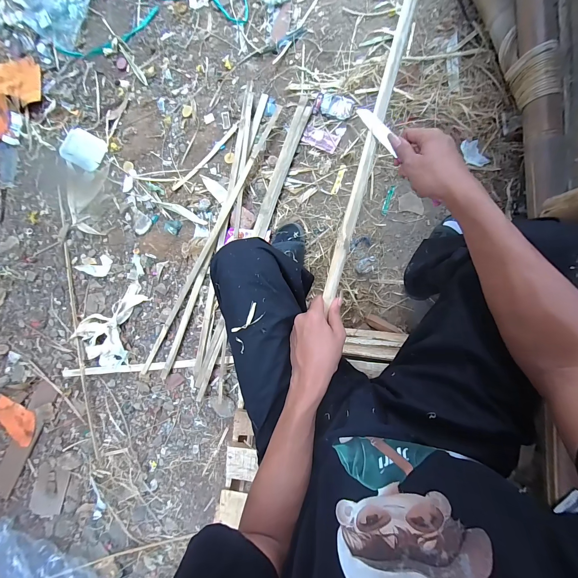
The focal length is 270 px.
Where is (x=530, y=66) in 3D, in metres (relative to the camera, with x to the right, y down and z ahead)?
(0.478, -0.440, 0.529)

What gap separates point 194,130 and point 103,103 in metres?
0.357

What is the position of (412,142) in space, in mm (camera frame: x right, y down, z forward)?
(173, -207, 377)

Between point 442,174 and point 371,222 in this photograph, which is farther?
point 371,222

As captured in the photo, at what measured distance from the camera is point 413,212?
80.1cm

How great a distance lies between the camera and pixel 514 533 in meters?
0.202

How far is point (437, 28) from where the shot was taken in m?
0.783

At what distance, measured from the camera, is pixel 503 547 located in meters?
0.197

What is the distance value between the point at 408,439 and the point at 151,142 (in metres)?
1.099

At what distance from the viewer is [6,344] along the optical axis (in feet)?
3.336

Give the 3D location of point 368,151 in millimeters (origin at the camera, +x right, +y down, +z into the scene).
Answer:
(119, -206, 400)

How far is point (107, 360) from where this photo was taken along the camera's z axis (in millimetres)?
949

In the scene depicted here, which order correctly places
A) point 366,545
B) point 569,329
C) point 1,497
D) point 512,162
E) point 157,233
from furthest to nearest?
point 1,497, point 157,233, point 512,162, point 569,329, point 366,545

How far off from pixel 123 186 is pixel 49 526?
128.3 cm

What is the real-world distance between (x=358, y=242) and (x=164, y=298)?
2.227 ft

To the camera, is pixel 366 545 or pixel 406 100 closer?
pixel 366 545

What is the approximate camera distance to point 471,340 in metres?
0.346

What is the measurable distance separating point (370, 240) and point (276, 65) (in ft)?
2.086

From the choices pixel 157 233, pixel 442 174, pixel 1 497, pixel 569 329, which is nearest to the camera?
pixel 569 329

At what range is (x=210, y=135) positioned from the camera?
89.7cm

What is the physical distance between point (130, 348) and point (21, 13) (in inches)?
49.05

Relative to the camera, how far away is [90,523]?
38.40 inches

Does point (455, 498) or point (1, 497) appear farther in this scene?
point (1, 497)
